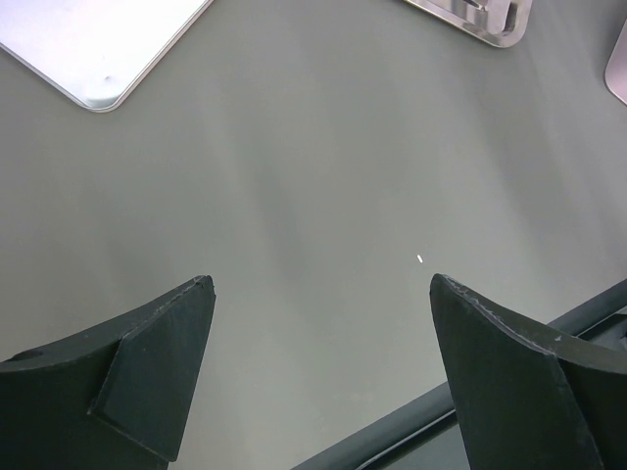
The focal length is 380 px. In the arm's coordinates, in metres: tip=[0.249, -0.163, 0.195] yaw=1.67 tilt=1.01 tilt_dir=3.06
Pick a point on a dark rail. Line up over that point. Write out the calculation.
Dark rail: at (428, 430)
Spot straight below the gripper: (264, 282)
Error right in the image ≈ 0.157 m
Error up in the image ≈ -0.139 m
Image right, in the arm's axes = (cos(yaw), sin(yaw)) = (cos(1.67), sin(1.67)) = (-0.099, 0.995)
Image up, in the arm's axes = (-sin(yaw), cos(yaw)) = (-0.995, -0.099)
Move = error right × image right + error up × image up = 0.157 × (-0.099, 0.995) + (-0.139) × (-0.995, -0.099) = (0.123, 0.170) m
New position = tip + move = (0.249, -0.163) + (0.123, 0.170) = (0.372, 0.007) m
Distance to move = √(0.123² + 0.170²) = 0.210 m
Lined up already (within 0.02 m)? 0.210 ≥ 0.02, so no
